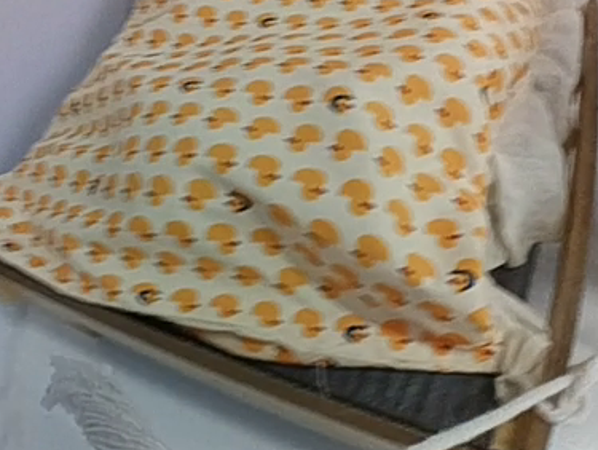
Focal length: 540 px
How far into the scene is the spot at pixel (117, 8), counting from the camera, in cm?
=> about 52.8 cm
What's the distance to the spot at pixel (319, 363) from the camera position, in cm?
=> about 29.0 cm
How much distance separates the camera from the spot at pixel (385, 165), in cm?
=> about 25.6 cm
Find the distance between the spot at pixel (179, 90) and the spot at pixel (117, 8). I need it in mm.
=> about 292 mm
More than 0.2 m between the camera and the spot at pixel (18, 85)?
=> yes
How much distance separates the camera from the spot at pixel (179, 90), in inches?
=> about 12.2 in
